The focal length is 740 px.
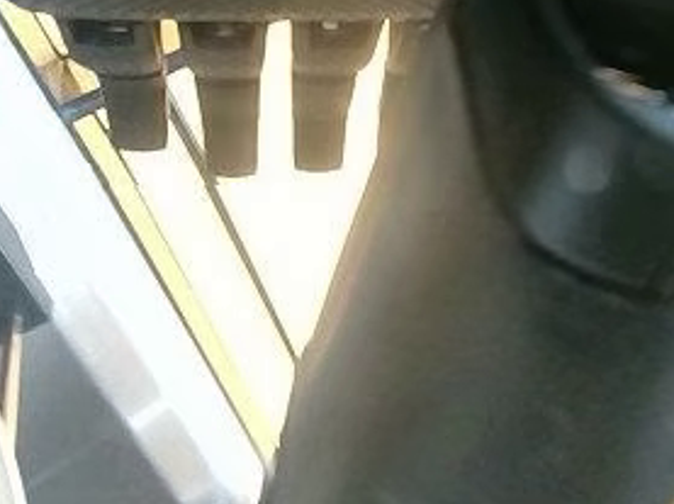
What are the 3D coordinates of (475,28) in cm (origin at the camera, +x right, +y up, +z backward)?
(1.0, 1.6, -5.3)

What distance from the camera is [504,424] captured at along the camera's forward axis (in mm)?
62

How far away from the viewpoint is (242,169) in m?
0.161

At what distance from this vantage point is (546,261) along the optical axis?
55 mm

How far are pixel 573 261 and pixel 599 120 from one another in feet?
0.034

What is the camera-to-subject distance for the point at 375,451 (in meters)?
0.067

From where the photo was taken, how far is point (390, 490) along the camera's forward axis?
6.8 cm

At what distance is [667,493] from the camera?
2.56 inches

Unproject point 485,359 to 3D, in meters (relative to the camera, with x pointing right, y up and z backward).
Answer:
(0.012, -0.009, -0.060)

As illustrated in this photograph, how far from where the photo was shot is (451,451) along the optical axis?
6.4 centimetres

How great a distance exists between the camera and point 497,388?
0.061 meters

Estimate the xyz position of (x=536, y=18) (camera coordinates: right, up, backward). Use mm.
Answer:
(14, 16, -50)

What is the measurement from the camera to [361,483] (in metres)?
0.069
